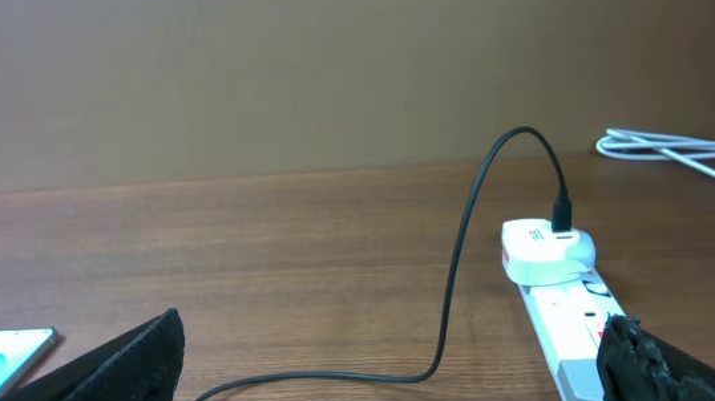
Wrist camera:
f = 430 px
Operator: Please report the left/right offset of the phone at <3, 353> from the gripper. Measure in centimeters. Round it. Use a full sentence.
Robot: Centering the tool tip on the phone at <3, 353> calls for a sideways translation of 31 cm left.
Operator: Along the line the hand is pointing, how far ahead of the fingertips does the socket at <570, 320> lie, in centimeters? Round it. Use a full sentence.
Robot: Measured along the approach axis, the fingertips are short of the socket at <570, 320> by 16 cm.
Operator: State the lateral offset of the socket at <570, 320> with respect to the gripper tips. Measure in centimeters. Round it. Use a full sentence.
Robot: The left/right gap between the gripper fingers and the socket at <570, 320> measures 13 cm right.
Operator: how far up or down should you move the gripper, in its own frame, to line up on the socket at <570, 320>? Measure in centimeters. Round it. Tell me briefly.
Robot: You'd move 15 cm down.
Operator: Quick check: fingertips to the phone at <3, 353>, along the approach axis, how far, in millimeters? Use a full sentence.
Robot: Looking down the gripper's axis, the fingertips are behind the phone at <3, 353> by 175 mm.
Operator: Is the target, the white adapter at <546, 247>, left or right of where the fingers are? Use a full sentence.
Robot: With respect to the fingers, the white adapter at <546, 247> is located on the right.
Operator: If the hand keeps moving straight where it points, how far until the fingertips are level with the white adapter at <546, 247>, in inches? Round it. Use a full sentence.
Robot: The gripper's remaining advance to be level with the white adapter at <546, 247> is 8 in.
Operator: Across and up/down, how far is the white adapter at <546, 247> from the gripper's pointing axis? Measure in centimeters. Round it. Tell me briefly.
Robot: Shift 12 cm right and 11 cm down.
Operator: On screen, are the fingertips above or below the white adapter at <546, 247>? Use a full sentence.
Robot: The fingertips appear below the white adapter at <546, 247> in the picture.
